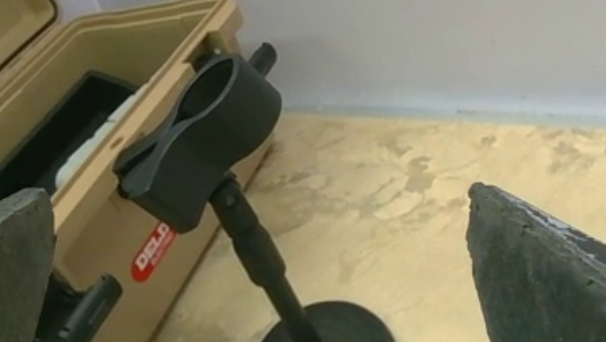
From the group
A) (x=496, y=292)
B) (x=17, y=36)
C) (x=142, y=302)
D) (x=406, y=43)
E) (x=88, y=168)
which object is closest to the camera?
(x=496, y=292)

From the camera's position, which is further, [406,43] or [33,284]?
[406,43]

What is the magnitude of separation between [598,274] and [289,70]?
0.72 m

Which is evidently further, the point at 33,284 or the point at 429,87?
the point at 429,87

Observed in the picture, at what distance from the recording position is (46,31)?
0.76 metres

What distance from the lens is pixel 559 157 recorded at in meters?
0.60

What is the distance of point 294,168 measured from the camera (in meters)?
0.72

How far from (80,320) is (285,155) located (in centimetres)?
35.3

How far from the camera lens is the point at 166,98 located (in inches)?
22.20

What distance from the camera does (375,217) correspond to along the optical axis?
62.6 cm

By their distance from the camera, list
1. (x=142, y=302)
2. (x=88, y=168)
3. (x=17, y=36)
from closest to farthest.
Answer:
(x=88, y=168) → (x=142, y=302) → (x=17, y=36)

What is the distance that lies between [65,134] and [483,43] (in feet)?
1.42

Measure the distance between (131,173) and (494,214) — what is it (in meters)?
0.28

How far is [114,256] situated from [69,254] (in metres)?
0.05

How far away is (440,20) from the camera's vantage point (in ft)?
2.15

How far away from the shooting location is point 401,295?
1.813ft

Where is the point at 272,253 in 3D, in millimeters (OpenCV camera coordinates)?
(-20, 51, 446)

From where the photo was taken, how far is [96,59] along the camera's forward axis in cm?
77.6

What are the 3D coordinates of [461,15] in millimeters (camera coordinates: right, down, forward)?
(142, -141, 638)

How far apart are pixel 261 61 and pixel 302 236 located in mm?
162

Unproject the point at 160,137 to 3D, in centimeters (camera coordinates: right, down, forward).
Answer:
(-7.9, -1.9, 38.7)

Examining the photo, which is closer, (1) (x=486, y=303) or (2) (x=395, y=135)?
(1) (x=486, y=303)

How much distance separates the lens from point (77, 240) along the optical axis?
508 mm
